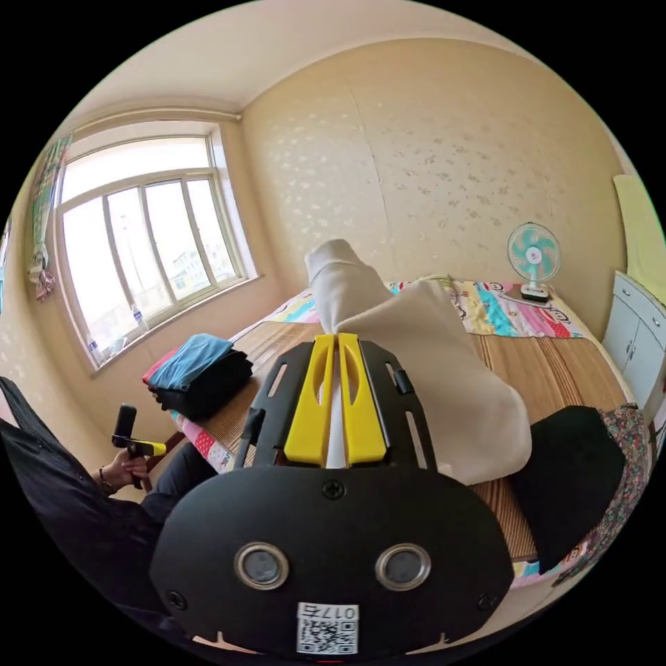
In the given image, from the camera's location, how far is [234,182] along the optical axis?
161.0 cm

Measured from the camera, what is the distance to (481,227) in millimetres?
1045

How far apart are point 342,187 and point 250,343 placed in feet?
4.90

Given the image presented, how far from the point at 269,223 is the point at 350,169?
1079mm

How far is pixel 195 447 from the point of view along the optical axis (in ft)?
1.88

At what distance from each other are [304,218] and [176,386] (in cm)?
180.9

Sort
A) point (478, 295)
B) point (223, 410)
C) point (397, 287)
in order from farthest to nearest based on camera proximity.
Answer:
point (397, 287)
point (478, 295)
point (223, 410)

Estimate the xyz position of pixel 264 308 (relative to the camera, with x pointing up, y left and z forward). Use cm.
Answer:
(34.8, 76.1, 204.9)

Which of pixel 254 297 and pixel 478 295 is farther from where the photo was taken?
pixel 254 297

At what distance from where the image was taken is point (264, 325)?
1.43m

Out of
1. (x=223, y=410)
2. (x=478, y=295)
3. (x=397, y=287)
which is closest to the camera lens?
(x=223, y=410)

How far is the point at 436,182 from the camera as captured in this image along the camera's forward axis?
1.04 m

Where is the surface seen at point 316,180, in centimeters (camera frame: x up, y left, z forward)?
(147.2, 16.4, 144.4)

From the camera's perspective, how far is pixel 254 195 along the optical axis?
1798 mm

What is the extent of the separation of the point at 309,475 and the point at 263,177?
8.346 feet

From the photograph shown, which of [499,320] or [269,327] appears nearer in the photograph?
[499,320]

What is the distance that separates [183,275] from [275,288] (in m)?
1.02

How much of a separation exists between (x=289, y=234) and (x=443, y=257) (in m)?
1.52

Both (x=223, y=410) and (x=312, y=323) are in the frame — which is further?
(x=312, y=323)

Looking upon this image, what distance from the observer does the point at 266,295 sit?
6.775 ft

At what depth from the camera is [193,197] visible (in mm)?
1424

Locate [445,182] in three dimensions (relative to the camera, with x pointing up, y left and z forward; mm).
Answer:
(1156, -817, 1003)

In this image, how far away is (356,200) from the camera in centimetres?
139.6
